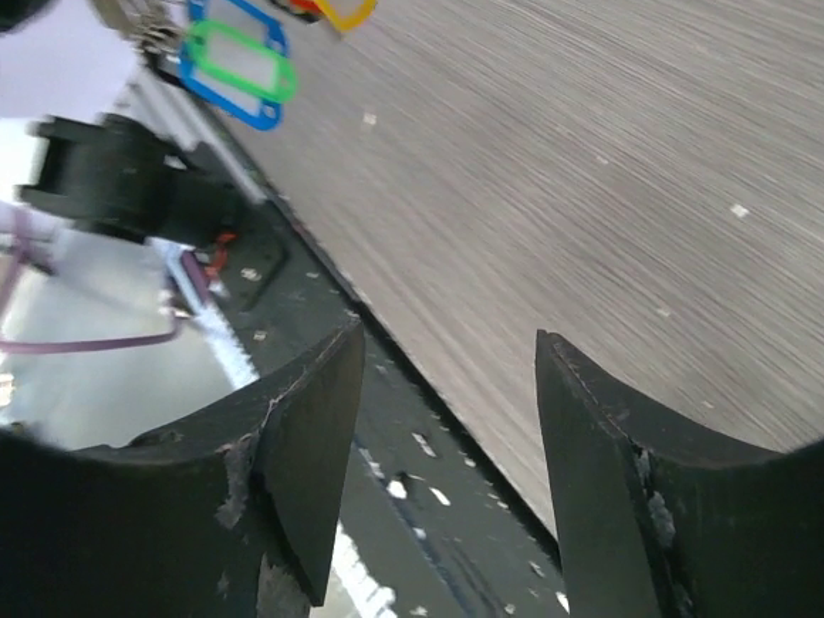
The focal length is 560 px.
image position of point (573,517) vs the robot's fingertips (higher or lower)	lower
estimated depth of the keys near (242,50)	8 inches
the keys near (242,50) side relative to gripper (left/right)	left
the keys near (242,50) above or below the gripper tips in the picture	above
